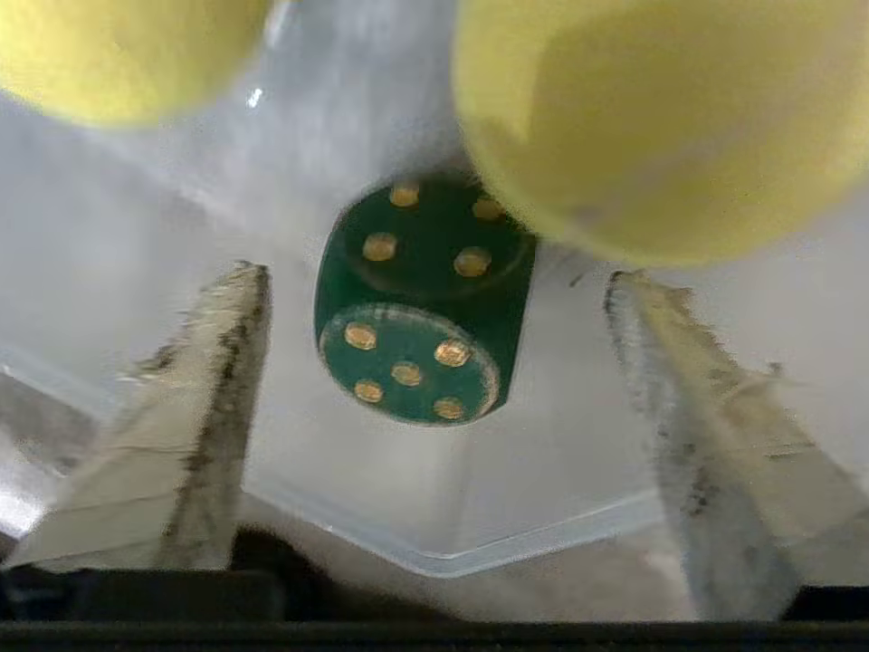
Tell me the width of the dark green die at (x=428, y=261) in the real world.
around 5.3 cm

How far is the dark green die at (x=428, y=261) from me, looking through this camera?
around 14.3 cm

